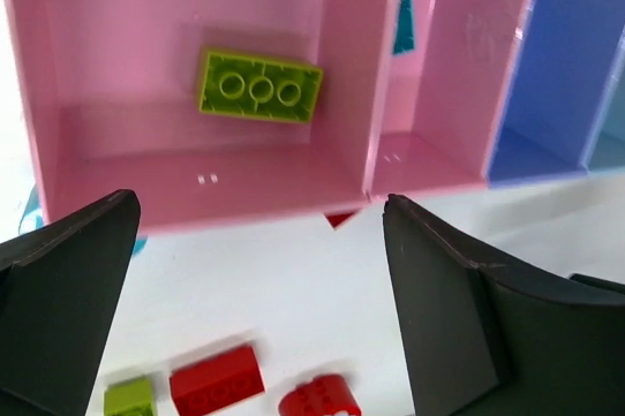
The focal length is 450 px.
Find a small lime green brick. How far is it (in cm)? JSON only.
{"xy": [128, 401], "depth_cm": 30.6}
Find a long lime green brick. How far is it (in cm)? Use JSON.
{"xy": [241, 84], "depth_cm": 23.6}
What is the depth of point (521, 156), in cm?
28.4
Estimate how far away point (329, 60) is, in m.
0.25
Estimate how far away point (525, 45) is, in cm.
30.4
